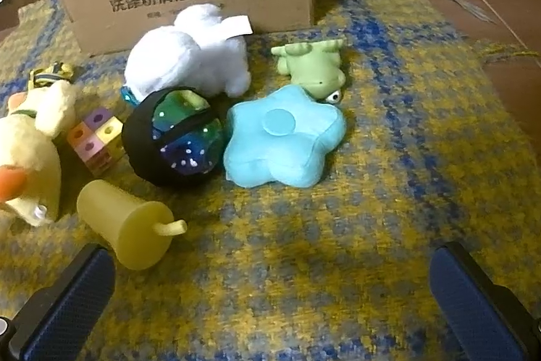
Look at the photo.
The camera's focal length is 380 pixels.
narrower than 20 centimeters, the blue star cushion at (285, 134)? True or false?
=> True.
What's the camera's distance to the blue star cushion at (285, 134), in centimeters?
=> 23.3 centimeters.
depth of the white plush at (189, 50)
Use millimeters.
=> 208 millimeters.
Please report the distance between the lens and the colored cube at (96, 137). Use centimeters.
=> 25.4 centimeters.
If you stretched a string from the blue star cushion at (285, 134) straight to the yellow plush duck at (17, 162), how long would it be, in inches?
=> 6.6 inches.
